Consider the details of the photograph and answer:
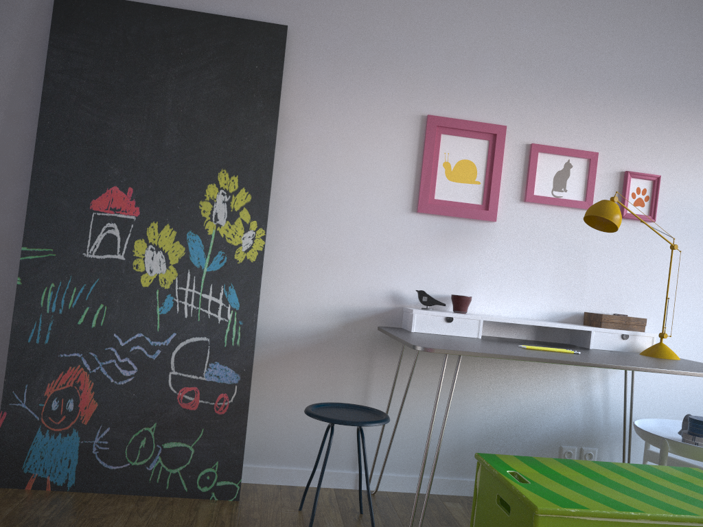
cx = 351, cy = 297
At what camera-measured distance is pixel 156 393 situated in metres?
2.46

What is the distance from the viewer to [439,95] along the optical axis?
9.04ft

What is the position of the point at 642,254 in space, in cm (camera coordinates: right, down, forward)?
(139, -20, 291)

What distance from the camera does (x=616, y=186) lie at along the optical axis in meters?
2.88

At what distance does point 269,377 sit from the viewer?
2706 millimetres

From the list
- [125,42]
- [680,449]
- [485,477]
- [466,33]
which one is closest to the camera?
[485,477]

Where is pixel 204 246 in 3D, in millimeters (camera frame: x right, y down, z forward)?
(-611, -211, 2522)

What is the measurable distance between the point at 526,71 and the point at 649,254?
3.44 ft

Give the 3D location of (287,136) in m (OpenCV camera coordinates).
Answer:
(-0.28, -0.71, 2.68)

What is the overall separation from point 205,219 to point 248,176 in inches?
10.1

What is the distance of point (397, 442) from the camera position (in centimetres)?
279

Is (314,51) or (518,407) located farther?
(518,407)

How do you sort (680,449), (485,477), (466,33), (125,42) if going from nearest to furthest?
(485,477)
(680,449)
(125,42)
(466,33)

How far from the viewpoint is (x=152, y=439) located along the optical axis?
8.04 ft

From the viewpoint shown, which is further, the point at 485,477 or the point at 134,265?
the point at 134,265

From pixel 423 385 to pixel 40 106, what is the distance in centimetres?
201

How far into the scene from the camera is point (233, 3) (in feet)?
8.62

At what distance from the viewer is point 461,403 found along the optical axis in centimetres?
282

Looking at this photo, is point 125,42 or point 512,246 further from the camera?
point 512,246

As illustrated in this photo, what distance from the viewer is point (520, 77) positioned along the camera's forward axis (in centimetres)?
280

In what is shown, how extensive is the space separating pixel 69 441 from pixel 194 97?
1489 mm

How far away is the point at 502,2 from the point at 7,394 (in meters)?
2.70

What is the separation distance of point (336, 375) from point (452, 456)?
0.67 m
